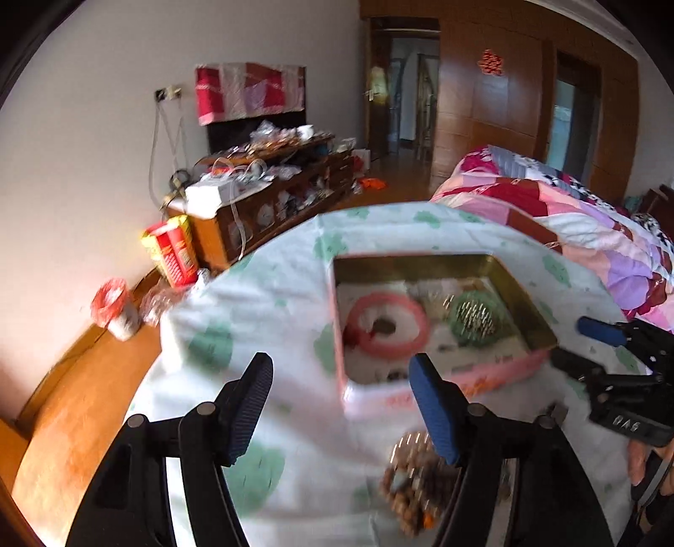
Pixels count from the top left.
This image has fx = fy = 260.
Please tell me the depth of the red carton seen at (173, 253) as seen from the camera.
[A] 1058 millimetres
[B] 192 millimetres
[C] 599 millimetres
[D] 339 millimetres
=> A
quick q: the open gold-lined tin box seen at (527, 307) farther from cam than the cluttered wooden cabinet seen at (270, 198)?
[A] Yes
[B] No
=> B
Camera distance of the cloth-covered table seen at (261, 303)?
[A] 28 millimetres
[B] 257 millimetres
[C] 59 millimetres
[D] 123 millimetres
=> B
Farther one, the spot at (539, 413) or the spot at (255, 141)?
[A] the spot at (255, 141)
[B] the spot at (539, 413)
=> A
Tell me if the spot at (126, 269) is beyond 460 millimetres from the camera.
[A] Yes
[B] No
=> A
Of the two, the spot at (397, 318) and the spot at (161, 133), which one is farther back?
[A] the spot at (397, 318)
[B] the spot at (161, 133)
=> B
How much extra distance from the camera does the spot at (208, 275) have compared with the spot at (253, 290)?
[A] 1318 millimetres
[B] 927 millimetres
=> B
